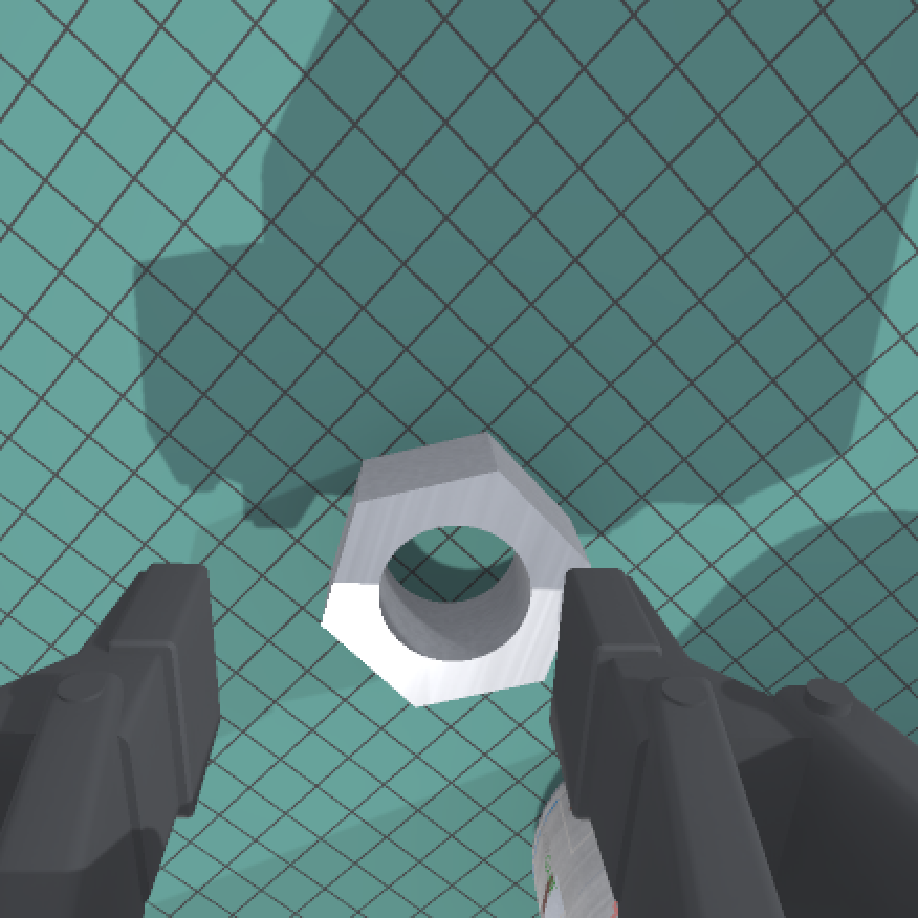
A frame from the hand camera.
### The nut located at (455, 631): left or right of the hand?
right

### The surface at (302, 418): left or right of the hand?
left

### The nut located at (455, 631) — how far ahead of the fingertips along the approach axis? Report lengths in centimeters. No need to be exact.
around 3 centimeters

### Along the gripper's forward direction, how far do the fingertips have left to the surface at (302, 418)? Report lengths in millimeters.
around 40 millimeters

